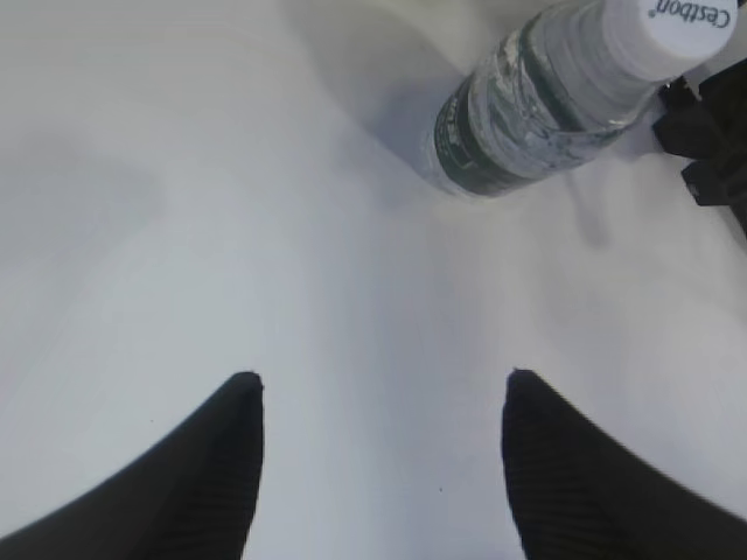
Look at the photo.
Are the gripper fingertips closer than 0.09 meters to the bottle?
A) Yes
B) No
B
